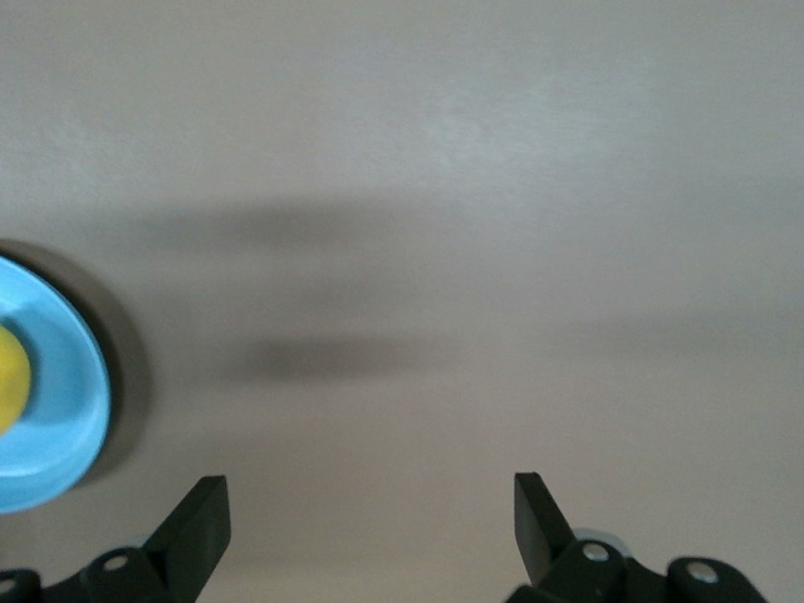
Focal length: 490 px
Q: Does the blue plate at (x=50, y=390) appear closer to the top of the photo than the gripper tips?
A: Yes.
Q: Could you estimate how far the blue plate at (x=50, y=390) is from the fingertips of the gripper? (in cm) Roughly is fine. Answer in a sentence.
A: From the end effector fingertips to the blue plate at (x=50, y=390) it is 31 cm.
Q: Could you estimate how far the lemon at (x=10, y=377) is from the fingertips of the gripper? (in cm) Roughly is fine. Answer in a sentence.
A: From the end effector fingertips to the lemon at (x=10, y=377) it is 30 cm.
